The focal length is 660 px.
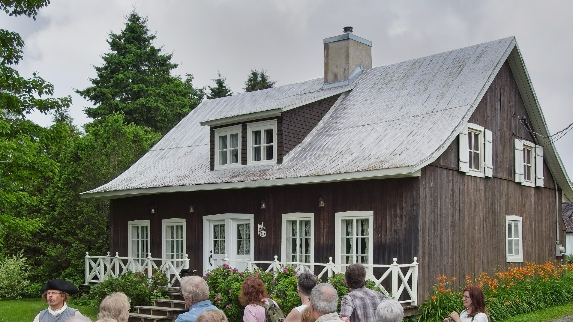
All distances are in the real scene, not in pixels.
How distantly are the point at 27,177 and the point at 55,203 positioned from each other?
29.2 feet

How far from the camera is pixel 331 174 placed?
46.0 feet

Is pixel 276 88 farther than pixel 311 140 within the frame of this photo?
Yes

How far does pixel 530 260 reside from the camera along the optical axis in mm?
17989

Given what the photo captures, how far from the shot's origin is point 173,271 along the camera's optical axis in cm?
1695

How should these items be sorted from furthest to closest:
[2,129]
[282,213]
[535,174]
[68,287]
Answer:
[535,174], [282,213], [2,129], [68,287]

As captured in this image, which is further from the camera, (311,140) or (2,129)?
(311,140)

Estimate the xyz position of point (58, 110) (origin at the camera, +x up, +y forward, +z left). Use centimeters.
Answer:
(112, 1471, 507)

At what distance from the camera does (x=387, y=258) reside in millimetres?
14070

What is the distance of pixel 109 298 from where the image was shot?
4.51 m

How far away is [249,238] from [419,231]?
4.61 meters

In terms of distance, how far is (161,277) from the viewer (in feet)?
54.4

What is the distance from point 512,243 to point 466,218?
285 centimetres

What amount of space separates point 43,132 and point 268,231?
5.59 m

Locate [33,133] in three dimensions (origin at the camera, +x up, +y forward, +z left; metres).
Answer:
(0.56, 13.40, 5.13)

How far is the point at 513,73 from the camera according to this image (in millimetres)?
17363

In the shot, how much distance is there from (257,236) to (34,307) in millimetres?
7039

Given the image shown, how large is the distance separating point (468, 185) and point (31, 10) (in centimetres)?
1023

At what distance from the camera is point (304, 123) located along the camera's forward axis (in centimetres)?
1697

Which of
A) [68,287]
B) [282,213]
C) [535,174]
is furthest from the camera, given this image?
[535,174]

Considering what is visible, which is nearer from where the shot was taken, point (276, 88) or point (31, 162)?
point (31, 162)

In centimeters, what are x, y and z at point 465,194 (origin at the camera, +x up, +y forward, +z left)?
(-77, 1522, -411)

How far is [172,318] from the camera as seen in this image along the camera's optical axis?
1480 centimetres
